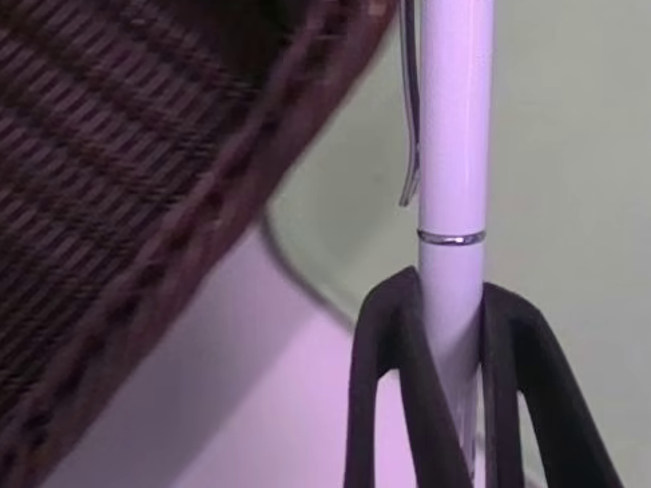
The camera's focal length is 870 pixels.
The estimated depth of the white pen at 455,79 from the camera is 11.2 centimetres.
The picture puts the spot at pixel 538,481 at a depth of 26.2 centimetres.
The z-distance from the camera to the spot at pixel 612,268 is 26.8 centimetres.
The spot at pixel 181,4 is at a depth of 29.7 centimetres.
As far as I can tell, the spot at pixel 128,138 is 30.0 centimetres from the camera.
